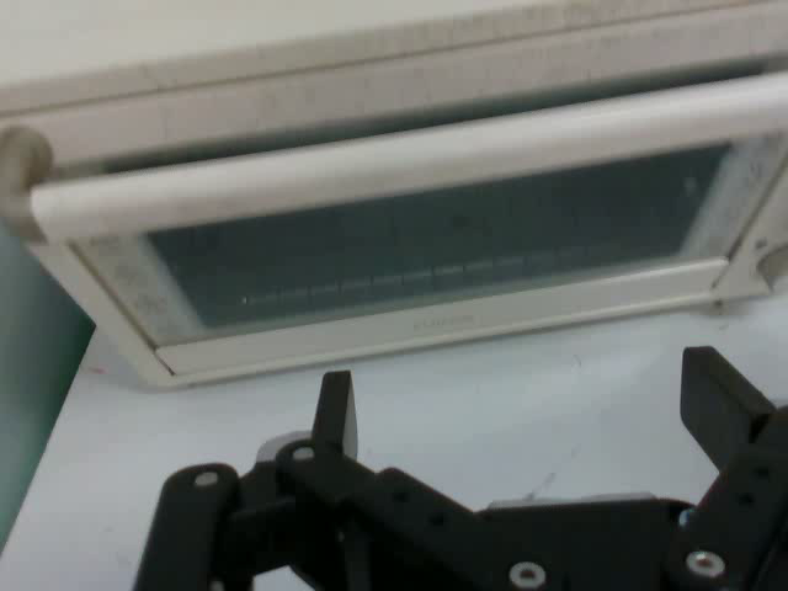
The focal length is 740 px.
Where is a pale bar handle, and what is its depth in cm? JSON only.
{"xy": [406, 155], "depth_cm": 29.1}
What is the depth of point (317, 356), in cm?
54.0
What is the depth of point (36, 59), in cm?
29.5
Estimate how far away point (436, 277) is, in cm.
56.4
